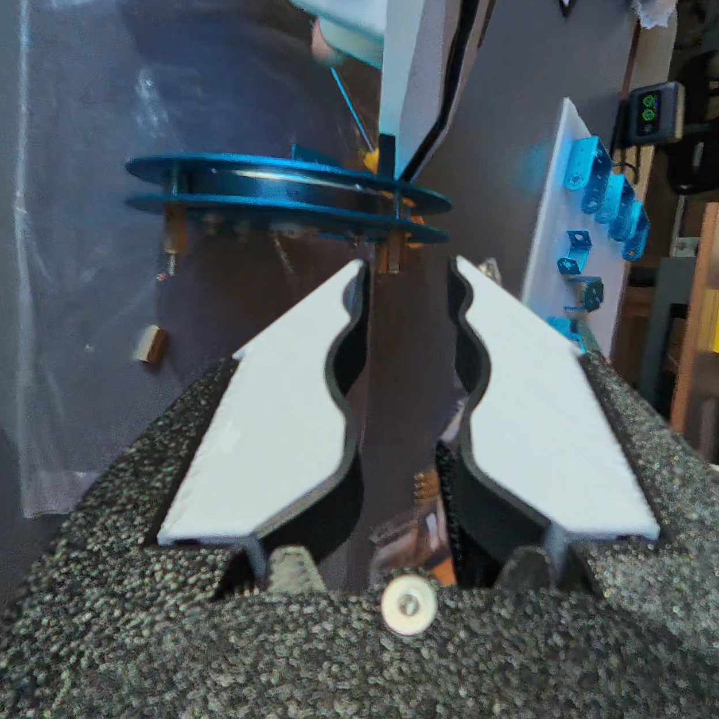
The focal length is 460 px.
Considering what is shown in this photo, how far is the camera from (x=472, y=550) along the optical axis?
391 mm

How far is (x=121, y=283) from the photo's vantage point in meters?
0.204

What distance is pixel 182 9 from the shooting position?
0.647 feet

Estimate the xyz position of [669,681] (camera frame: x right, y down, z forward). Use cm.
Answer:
(3.1, 3.1, 4.6)

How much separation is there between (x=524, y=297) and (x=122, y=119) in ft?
1.167

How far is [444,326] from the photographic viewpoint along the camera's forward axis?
1.174ft

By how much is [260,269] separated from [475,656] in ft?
0.716

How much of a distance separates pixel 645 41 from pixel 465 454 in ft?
2.599

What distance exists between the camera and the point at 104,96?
7.34 inches

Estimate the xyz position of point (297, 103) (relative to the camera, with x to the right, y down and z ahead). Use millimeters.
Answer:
(-33, -139, 241)

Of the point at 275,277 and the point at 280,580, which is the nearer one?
the point at 280,580

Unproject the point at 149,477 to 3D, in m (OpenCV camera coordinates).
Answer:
(-0.031, 0.017, 0.077)

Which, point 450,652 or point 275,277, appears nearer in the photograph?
point 450,652

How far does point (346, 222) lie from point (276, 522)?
0.096 m

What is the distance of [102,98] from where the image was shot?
18.6 cm

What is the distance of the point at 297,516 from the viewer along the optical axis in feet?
0.230

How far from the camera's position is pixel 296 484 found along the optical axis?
73mm

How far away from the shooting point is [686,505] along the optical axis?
0.063 m

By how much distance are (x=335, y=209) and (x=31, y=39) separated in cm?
13.9

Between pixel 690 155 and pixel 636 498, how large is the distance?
263.0 cm
